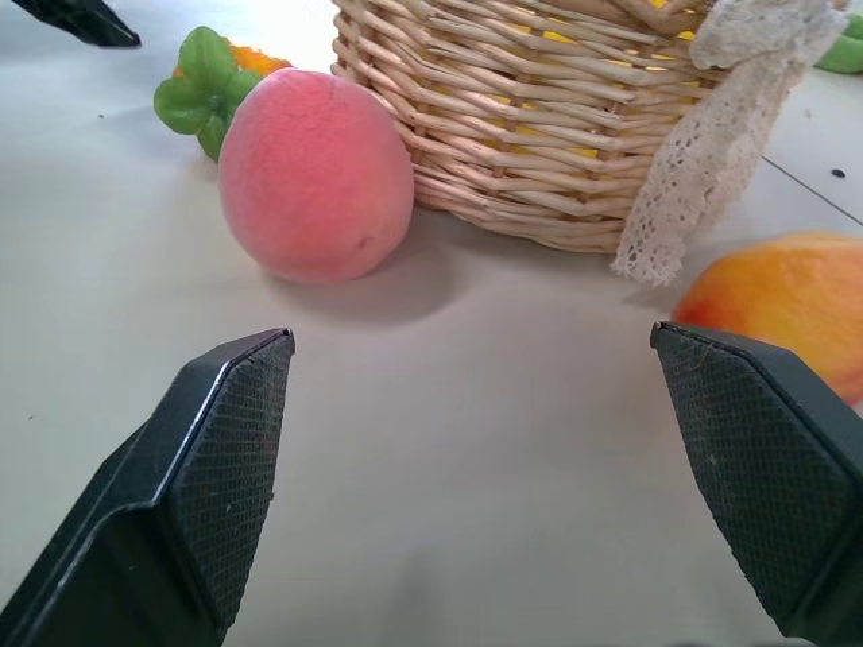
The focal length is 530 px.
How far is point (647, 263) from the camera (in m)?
0.207
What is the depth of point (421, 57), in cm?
19.2
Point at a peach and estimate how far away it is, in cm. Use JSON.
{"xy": [318, 177], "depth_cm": 16.9}
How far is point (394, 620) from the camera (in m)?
0.129
